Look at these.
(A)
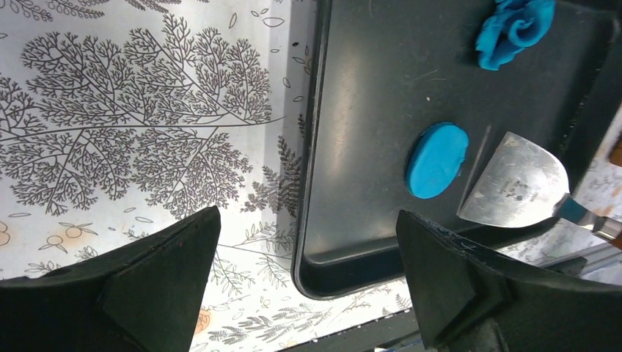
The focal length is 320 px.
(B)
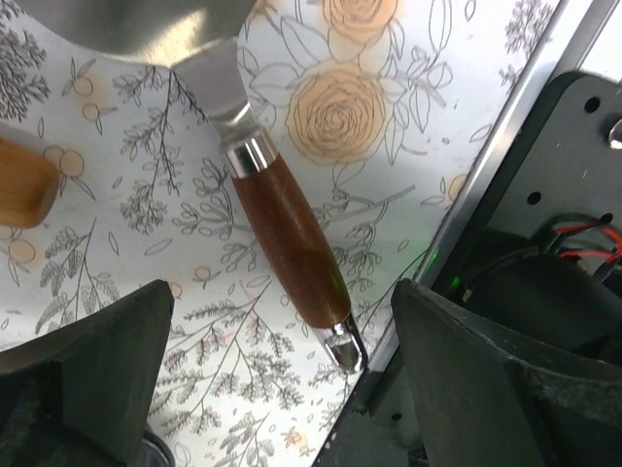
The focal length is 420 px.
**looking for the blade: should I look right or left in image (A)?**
Right.

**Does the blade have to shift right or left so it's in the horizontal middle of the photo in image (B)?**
Right.

